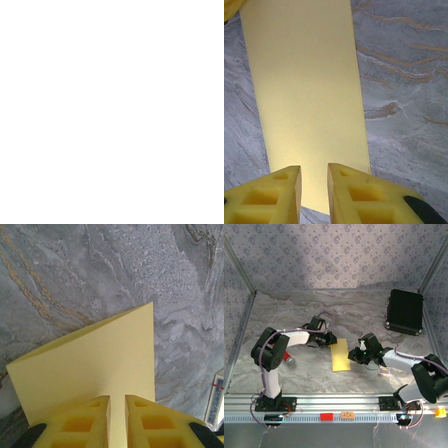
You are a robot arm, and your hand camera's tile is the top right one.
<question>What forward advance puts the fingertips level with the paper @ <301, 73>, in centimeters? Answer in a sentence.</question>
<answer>Moving straight along its axis, the tool tip reaches the level of the paper @ <301, 73> after 6.4 centimeters.</answer>
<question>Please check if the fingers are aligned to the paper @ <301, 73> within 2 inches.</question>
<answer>yep</answer>
